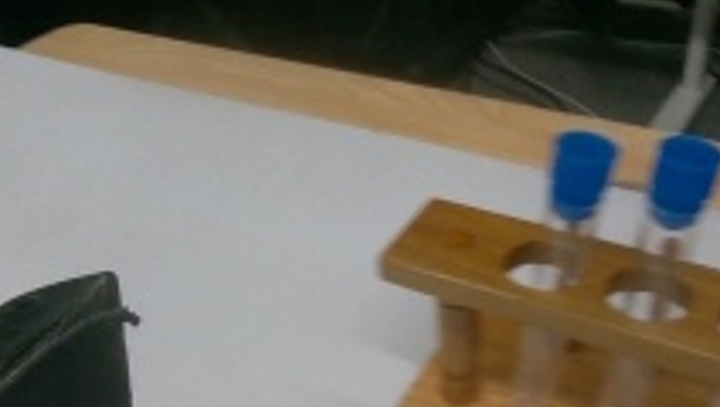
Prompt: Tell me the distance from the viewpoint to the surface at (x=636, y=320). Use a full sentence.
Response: The distance from the camera to the surface at (x=636, y=320) is 18.4 centimeters.

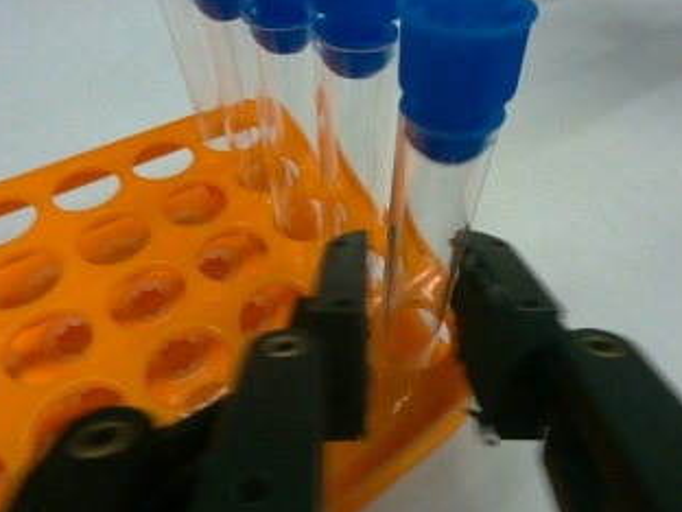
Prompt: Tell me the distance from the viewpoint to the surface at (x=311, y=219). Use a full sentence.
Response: The distance from the camera to the surface at (x=311, y=219) is 11.7 centimeters.

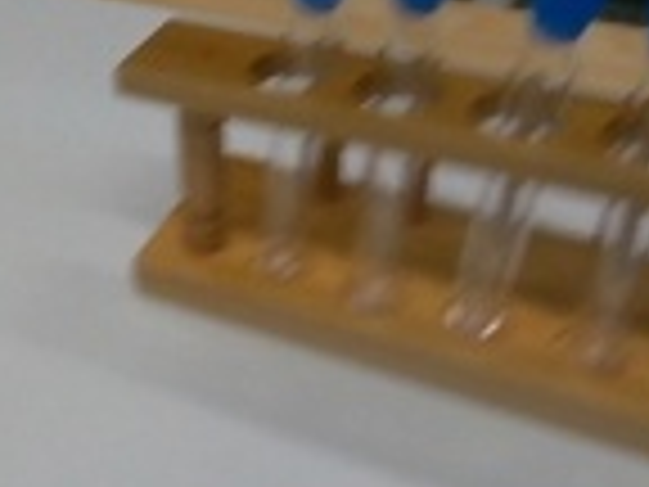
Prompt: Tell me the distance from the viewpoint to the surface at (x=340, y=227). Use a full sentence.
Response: The distance from the camera to the surface at (x=340, y=227) is 32.3 centimeters.

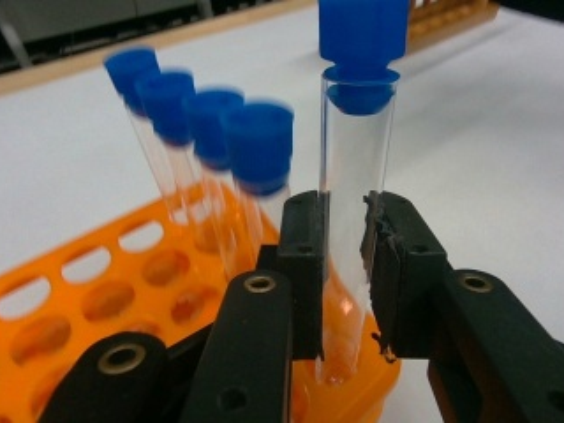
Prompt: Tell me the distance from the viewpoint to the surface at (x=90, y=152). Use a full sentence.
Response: The distance from the camera to the surface at (x=90, y=152) is 29.3 centimeters.

